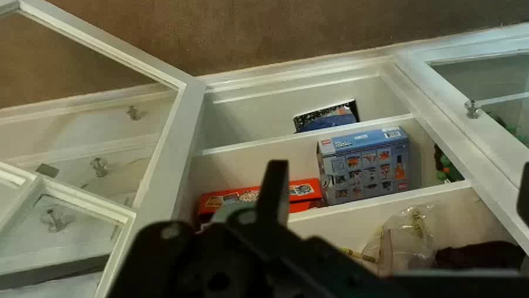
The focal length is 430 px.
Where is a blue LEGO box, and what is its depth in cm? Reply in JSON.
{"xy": [364, 157], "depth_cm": 92.1}
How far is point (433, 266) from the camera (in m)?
0.710
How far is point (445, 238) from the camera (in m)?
0.760
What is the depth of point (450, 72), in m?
1.156
